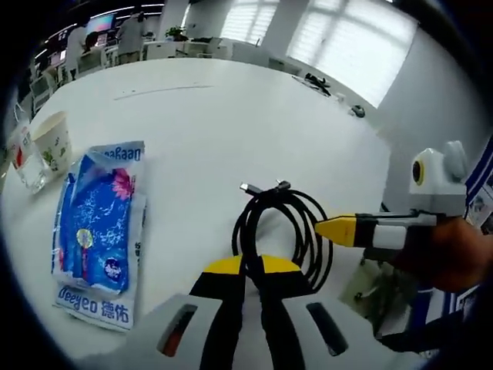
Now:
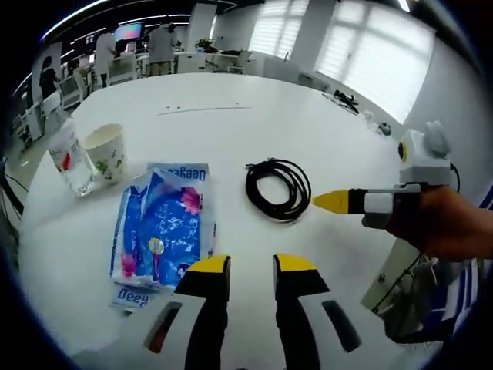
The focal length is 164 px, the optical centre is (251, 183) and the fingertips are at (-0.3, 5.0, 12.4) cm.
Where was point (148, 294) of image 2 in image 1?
[81, 293]
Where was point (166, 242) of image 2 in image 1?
[95, 233]
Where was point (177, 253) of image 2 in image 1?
[104, 246]
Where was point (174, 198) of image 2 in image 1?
[106, 182]
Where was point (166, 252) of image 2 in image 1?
[94, 245]
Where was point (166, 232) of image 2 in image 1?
[94, 222]
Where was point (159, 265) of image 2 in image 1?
[87, 261]
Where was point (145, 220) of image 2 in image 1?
[74, 209]
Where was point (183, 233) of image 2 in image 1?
[111, 222]
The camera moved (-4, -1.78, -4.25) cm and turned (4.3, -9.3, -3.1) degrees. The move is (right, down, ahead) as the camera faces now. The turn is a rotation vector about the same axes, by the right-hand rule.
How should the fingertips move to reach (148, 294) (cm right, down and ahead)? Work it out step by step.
In image 1: (81, 293)
Lens distortion: too large to triangulate
Depth by eye ≈ 11.1 cm
Right of the camera ≈ -10.4 cm
Down from the camera ≈ 11.2 cm
Offset = (right, down, depth) - fingertips = (-10.4, 11.2, 11.1) - (-0.3, 5.0, 12.4) = (-10.1, 6.2, -1.3) cm
Would closing now pinch that exact spot? no
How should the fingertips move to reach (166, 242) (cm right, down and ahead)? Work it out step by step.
In image 1: (95, 233)
Lens distortion: too large to triangulate
Depth by eye ≈ 15.5 cm
Right of the camera ≈ -9.4 cm
Down from the camera ≈ 6.5 cm
Offset = (right, down, depth) - fingertips = (-9.4, 6.5, 15.5) - (-0.3, 5.0, 12.4) = (-9.1, 1.5, 3.1) cm
Would closing now pinch that exact spot? no
